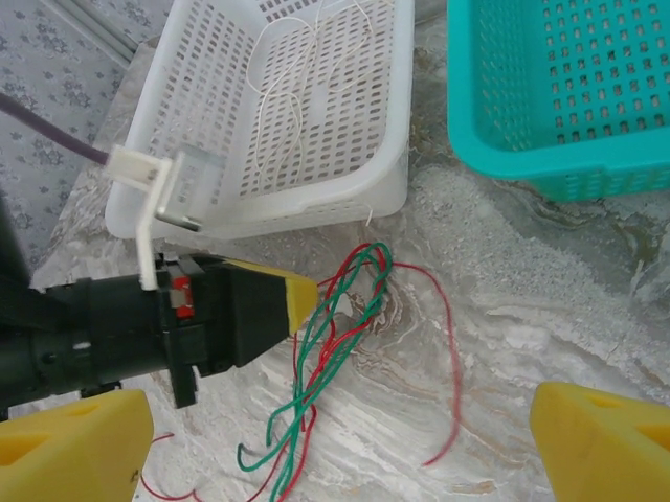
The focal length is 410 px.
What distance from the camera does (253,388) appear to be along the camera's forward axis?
1.084ft

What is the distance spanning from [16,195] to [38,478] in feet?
2.400

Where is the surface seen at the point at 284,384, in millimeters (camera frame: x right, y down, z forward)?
(-41, 104, 318)

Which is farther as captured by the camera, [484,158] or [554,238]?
[554,238]

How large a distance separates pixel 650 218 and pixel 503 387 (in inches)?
5.20

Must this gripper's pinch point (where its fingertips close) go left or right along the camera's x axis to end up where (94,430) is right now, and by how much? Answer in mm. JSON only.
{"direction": "left", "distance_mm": 46}

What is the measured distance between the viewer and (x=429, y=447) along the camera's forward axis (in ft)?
0.823

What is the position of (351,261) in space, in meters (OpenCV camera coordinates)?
(0.012, 0.008, 0.328)

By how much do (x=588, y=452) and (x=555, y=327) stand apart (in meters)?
0.186

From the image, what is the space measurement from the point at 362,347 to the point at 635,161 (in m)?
0.201

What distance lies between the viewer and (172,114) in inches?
15.38

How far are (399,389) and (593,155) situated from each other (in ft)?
0.597

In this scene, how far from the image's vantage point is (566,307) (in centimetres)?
24.2

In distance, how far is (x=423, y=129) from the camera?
1.123 ft

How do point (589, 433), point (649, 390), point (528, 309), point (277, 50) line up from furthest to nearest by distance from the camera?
point (277, 50), point (528, 309), point (649, 390), point (589, 433)

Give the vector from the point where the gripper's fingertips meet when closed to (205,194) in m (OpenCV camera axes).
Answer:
(-0.070, -0.066, 0.123)

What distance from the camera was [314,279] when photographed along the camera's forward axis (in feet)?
1.114

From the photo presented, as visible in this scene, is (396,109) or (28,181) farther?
(28,181)

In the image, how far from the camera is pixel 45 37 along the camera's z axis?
2.134ft

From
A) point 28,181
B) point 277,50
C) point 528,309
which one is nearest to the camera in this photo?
point 528,309

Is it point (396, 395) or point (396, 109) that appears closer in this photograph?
point (396, 109)

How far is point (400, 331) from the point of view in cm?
28.8

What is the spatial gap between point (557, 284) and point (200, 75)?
0.386m

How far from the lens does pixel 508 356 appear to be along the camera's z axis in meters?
0.248

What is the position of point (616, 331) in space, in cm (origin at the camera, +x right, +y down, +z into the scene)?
(15.6, 4.4, 22.6)

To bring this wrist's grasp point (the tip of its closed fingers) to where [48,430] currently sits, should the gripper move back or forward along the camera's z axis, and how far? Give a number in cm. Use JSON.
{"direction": "back", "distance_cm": 2.1}

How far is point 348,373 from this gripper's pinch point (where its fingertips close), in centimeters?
20.9
